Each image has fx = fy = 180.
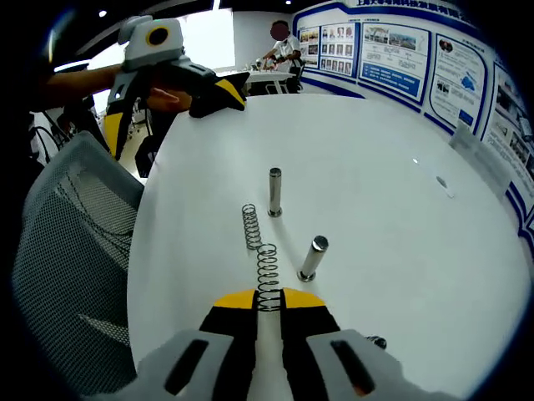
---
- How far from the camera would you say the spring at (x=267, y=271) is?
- That's 15.8 centimetres.
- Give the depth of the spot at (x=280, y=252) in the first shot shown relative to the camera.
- 17.2 centimetres from the camera.
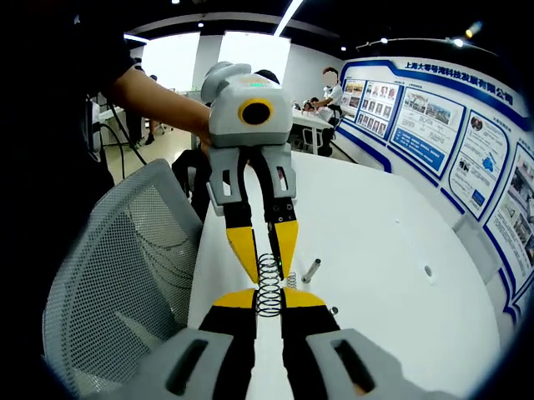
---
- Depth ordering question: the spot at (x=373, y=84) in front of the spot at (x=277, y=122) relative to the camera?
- Nope.
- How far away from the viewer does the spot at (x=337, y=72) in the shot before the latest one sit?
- Approximately 228.6 centimetres.
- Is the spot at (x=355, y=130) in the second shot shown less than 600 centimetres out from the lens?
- Yep.
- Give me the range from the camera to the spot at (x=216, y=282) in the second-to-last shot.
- 15.0 centimetres.
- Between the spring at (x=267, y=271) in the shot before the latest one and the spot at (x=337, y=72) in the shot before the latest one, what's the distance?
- Best guess: 346.0 centimetres.
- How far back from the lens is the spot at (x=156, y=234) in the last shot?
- Depth: 24.7 centimetres.
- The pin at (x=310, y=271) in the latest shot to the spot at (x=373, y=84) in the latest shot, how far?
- roughly 378.9 centimetres
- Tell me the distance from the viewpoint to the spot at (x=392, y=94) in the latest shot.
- The camera is 196.9 centimetres from the spot at (x=392, y=94) in the latest shot.
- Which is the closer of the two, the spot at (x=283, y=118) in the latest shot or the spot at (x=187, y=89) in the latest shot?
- the spot at (x=283, y=118) in the latest shot
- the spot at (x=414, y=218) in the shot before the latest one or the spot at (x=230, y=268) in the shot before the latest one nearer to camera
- That's the spot at (x=230, y=268) in the shot before the latest one.
